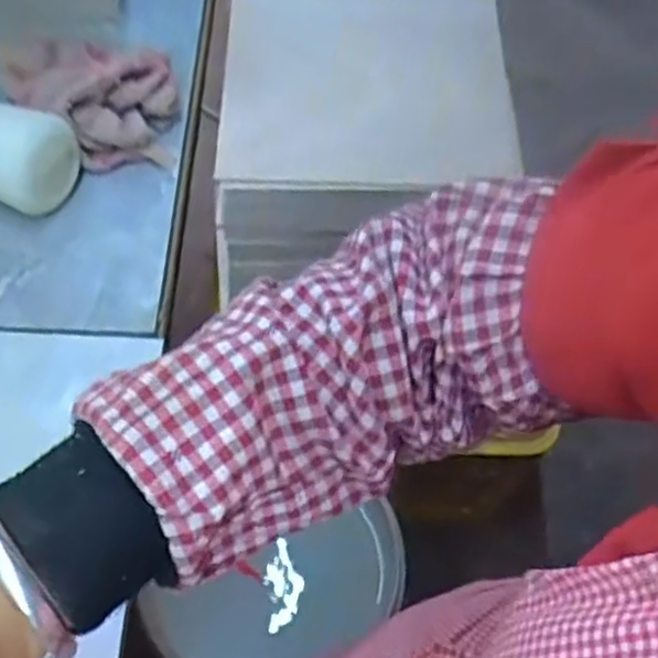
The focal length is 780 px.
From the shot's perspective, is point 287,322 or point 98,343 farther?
point 98,343

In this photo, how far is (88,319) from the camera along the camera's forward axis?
501 mm

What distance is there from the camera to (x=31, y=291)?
50.9cm

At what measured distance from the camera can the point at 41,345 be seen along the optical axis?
0.49 m

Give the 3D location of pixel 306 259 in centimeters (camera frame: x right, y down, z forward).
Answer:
(-1.6, -5.0, 56.7)

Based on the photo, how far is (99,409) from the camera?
27.5cm

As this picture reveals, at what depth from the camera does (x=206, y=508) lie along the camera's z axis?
0.865 ft

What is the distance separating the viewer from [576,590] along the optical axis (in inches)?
9.29

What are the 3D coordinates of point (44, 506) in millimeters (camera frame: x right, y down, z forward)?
(-96, 60, 260)

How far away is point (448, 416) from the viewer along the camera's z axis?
307mm

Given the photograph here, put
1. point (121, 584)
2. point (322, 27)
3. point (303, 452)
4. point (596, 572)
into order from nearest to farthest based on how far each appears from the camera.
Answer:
point (596, 572) < point (121, 584) < point (303, 452) < point (322, 27)

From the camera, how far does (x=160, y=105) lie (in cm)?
56.0

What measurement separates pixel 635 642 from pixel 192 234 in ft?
3.36

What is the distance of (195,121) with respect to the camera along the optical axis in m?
0.59

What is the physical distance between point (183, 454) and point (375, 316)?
0.284 ft

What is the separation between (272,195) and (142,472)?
0.908ft

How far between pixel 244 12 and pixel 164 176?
12.7cm

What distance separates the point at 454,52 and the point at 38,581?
438mm

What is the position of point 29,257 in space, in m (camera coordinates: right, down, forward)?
(-0.202, -0.048, 0.524)

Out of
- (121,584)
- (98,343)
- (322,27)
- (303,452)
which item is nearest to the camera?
(121,584)

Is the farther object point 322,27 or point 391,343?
point 322,27

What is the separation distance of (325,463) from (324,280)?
7.1 cm

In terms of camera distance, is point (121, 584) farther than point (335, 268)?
No
